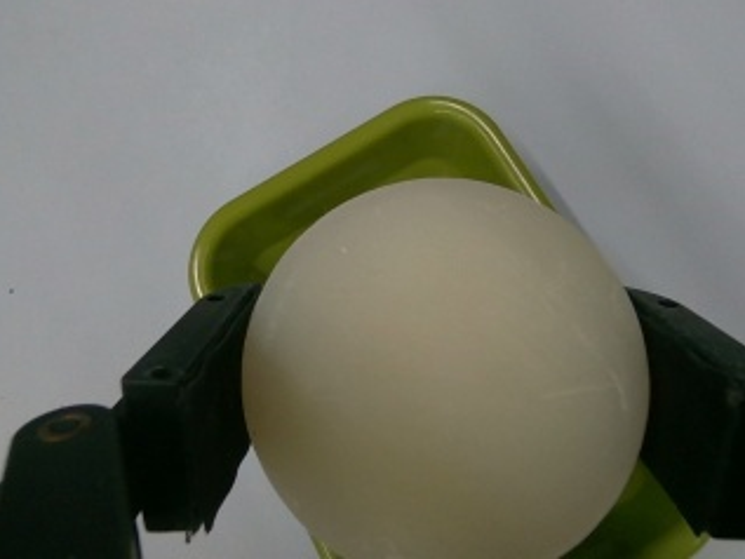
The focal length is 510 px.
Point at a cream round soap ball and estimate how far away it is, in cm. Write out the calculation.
Pixel: (447, 386)
Opposite edges: (245, 368), (645, 368)
Span in pixels = 645 - 245 = 400 px
Real span ≈ 6.2 cm
Depth = focal length · real span / span in pixels = 510 · 6.2 / 400 = 7.9 cm
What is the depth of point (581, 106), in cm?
16.8
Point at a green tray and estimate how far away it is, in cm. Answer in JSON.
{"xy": [428, 139], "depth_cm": 14.3}
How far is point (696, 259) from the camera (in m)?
0.15
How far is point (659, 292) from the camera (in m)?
0.15
